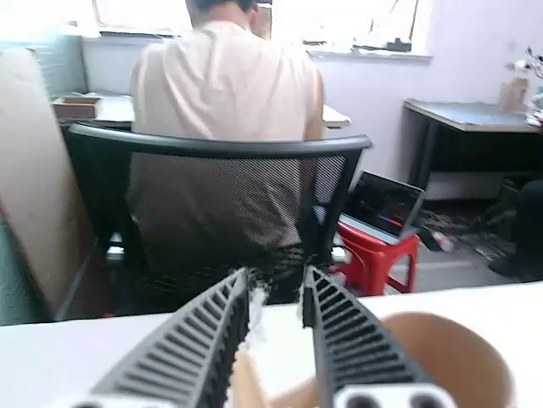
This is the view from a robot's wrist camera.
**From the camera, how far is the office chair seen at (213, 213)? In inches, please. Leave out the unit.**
29.7

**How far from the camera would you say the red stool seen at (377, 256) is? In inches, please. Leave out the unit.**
48.2

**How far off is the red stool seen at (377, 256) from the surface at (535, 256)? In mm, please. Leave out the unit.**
1035

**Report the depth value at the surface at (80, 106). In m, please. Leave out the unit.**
1.467

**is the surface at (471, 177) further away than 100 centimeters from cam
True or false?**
true

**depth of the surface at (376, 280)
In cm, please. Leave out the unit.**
125.2

